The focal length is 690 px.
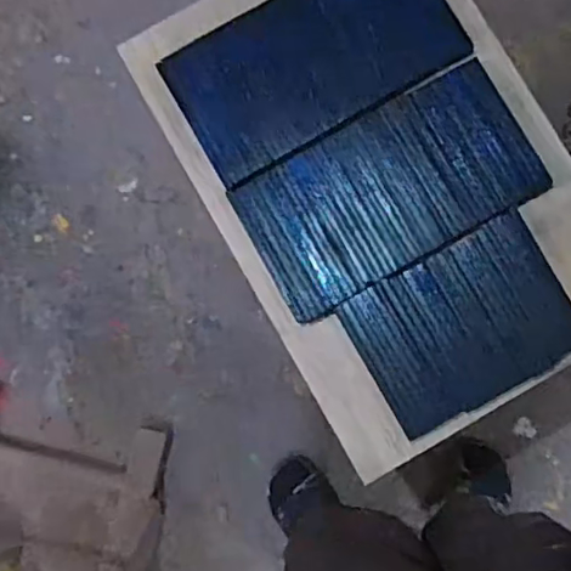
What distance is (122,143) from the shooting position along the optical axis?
1520 millimetres

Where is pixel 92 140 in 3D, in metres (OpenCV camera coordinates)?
(-0.376, -0.293, 1.524)

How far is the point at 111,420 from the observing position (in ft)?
4.784

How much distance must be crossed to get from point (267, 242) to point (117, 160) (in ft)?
2.527

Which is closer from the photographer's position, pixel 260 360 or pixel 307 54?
pixel 307 54

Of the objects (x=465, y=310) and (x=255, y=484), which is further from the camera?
(x=255, y=484)

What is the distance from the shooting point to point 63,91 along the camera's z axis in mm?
1545

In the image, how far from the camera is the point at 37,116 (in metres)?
1.547

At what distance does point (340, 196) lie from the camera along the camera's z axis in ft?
2.739

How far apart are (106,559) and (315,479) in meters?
0.404

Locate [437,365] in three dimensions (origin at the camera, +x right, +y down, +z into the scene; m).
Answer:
(0.179, 0.093, 0.787)

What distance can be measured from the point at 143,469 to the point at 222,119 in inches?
29.47

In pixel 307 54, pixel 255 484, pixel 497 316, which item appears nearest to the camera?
pixel 497 316

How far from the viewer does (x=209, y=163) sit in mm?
860

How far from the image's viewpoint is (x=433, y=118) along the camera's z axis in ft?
2.689

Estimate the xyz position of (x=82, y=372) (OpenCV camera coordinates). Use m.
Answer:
(-0.387, 0.175, 1.463)

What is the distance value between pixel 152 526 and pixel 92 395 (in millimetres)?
292

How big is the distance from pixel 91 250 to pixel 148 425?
369 millimetres

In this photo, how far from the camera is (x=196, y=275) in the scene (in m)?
1.432

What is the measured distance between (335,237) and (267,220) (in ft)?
0.274

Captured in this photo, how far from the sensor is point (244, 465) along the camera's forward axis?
137.3cm

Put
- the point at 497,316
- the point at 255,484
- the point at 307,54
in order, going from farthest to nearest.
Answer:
the point at 255,484, the point at 307,54, the point at 497,316

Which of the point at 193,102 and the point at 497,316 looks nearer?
the point at 497,316
